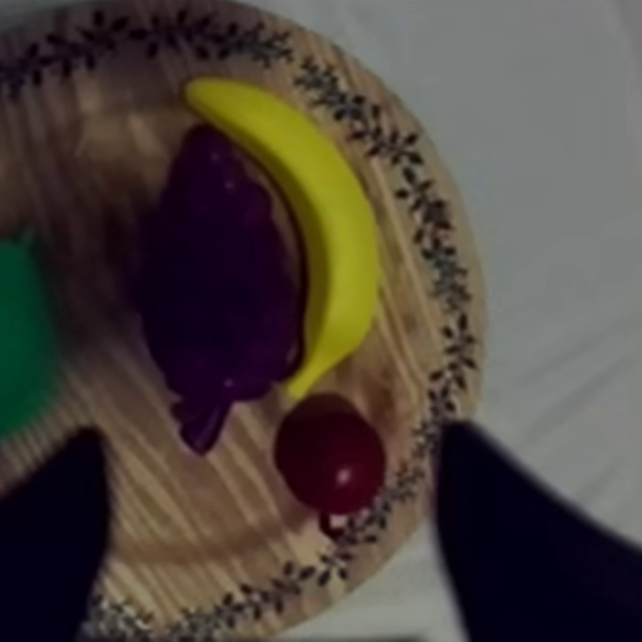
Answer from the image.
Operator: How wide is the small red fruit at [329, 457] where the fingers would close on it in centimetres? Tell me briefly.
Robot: Looks like 4.7 centimetres.
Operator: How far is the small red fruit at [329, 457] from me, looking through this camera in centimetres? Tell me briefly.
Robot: Around 32.5 centimetres.
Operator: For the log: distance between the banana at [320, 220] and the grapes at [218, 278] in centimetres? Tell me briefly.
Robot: About 5.4 centimetres.
